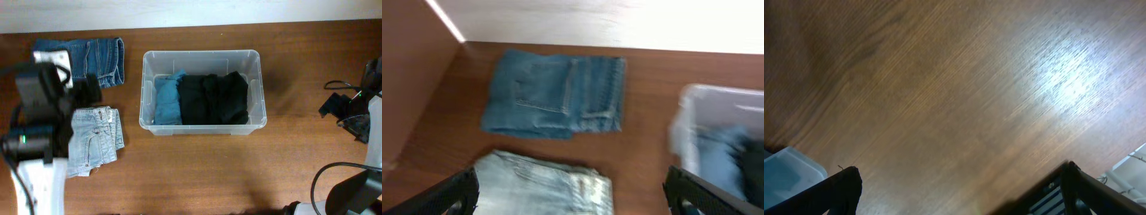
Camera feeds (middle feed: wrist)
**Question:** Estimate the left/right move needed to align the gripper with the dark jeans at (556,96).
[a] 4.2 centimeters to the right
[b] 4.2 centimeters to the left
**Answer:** [b] 4.2 centimeters to the left

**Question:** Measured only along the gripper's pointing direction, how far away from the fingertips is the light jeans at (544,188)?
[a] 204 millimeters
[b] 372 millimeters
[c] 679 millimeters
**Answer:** [a] 204 millimeters

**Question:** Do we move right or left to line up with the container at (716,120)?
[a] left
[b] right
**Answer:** [b] right

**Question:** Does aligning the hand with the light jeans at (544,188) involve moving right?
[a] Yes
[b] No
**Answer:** [b] No

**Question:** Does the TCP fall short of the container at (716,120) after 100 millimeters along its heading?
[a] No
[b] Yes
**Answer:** [b] Yes

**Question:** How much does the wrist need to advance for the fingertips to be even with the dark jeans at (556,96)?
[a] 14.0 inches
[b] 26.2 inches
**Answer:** [a] 14.0 inches

